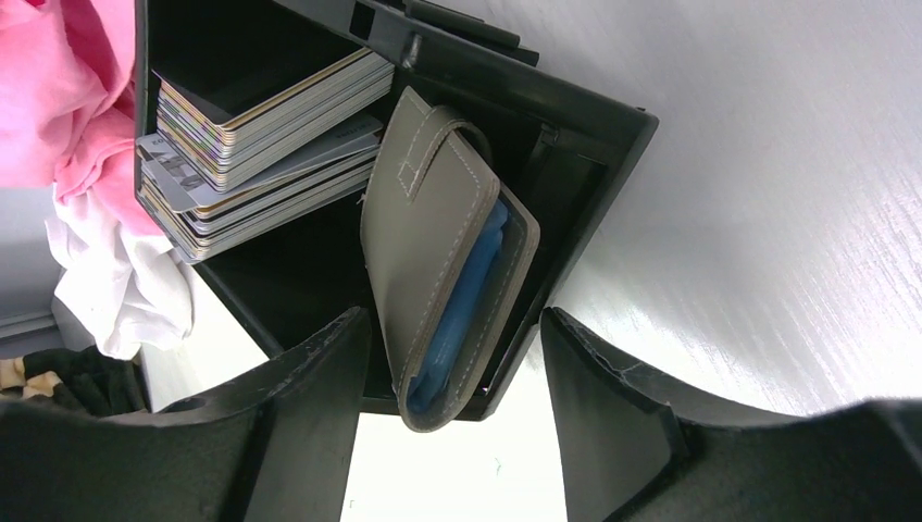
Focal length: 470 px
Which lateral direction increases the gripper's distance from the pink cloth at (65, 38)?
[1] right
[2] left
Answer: 1
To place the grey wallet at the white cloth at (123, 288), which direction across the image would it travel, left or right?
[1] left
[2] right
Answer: 1
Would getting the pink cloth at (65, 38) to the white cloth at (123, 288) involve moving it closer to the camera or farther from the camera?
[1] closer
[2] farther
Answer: 2
